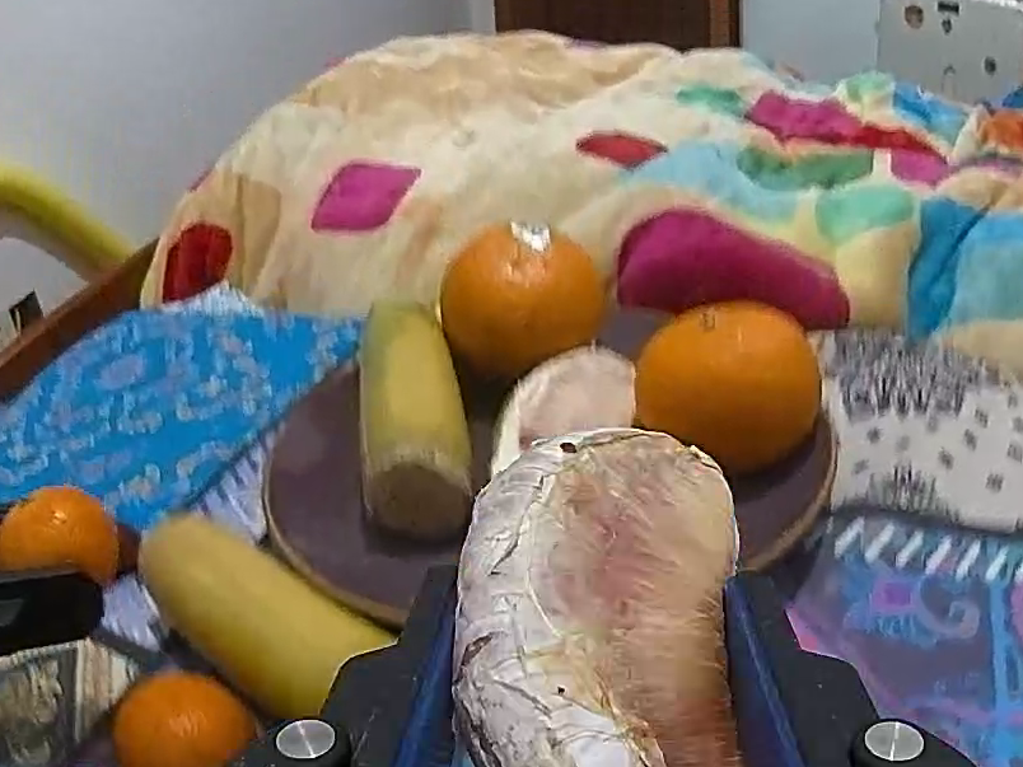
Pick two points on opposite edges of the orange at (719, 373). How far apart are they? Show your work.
Physical size ~ 6.3 cm
Opposite edges: (650, 337), (815, 423)
Size in pixels = sqrt((815 - 650)**2 + (423 - 337)**2) = 186 px
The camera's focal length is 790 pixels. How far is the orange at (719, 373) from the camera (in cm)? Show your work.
Depth = focal length * physical size / size in pixels = 790 * 6.3 / 186 = 26.8 cm
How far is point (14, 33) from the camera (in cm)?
99.8
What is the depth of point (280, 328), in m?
0.394
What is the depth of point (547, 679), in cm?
9.1
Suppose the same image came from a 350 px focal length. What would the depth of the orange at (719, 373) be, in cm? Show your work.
Depth = focal length * physical size / size in pixels = 350 * 6.3 / 186 = 11.9 cm
